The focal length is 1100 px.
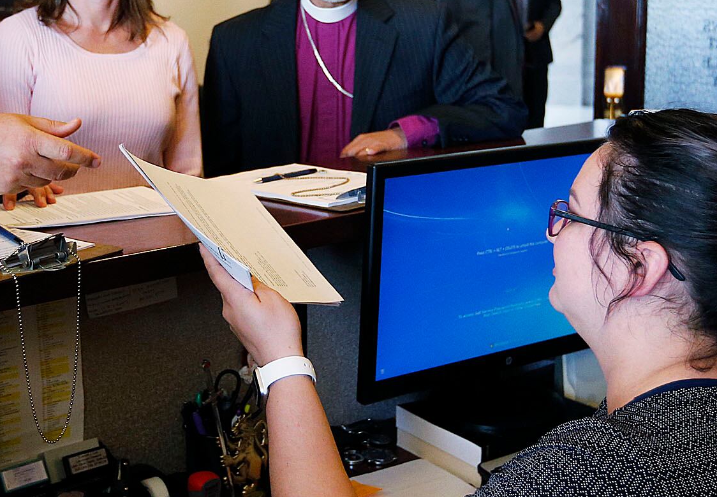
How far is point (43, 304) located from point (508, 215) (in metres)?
0.64

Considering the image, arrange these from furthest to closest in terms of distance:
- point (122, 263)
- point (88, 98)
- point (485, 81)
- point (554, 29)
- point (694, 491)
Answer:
1. point (554, 29)
2. point (485, 81)
3. point (88, 98)
4. point (122, 263)
5. point (694, 491)

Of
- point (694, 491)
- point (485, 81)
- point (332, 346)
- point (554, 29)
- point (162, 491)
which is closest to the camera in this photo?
point (694, 491)

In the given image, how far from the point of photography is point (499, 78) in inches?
104

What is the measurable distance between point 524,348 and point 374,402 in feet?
0.86

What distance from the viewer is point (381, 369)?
143cm

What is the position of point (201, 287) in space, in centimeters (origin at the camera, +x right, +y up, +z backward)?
(-22, -5, -154)

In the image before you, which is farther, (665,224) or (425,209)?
(425,209)

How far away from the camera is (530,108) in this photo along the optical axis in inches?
196

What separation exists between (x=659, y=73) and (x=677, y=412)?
2767mm

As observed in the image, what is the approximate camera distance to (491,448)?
59.6 inches

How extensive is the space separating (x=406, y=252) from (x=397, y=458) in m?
0.32

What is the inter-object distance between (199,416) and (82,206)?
324 mm

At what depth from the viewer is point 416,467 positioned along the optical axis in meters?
1.52

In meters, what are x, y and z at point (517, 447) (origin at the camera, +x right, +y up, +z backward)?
(0.21, -0.27, -1.54)

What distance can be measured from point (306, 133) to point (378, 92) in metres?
0.21

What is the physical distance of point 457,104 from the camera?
8.47 feet

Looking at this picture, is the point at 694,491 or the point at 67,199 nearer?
the point at 694,491

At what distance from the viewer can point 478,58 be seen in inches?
106

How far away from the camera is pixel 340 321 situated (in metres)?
1.75

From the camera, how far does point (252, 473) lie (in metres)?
1.45

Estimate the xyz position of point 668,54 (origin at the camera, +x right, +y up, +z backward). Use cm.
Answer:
(96, 61, -352)

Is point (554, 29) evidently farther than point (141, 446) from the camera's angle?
Yes
